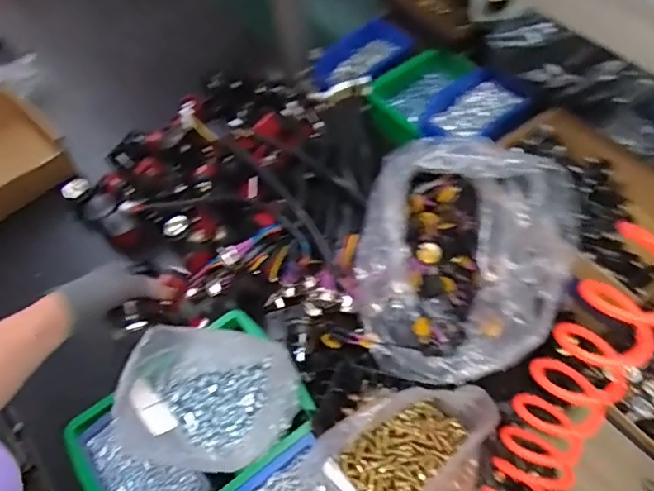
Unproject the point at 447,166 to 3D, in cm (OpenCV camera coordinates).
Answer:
(14.5, -9.5, 63.3)

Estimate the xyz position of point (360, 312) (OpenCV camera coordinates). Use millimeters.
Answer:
(42, 84, 663)

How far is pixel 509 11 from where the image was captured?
34.26 inches

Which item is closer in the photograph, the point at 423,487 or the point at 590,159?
the point at 423,487

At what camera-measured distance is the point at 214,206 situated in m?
0.75

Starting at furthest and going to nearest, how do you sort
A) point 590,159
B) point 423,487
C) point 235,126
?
point 235,126 > point 590,159 > point 423,487

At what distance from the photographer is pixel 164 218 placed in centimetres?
78.6

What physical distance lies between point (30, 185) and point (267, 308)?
0.44 metres

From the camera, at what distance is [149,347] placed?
21.79 inches

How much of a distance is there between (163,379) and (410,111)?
0.60 meters

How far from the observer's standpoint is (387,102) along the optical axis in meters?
0.91

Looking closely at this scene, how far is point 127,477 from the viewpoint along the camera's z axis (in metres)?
0.56

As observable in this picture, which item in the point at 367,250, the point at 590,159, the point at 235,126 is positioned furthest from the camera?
the point at 235,126

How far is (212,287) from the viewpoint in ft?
2.46

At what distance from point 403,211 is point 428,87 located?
0.37m

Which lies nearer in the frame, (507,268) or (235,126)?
(507,268)

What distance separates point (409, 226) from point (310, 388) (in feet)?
0.74

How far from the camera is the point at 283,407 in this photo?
586mm

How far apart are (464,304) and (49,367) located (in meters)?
0.53

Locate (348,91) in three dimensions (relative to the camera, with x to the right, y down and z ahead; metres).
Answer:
(0.034, -0.249, 0.852)

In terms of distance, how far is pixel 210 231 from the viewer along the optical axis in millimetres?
762

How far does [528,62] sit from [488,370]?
0.50m
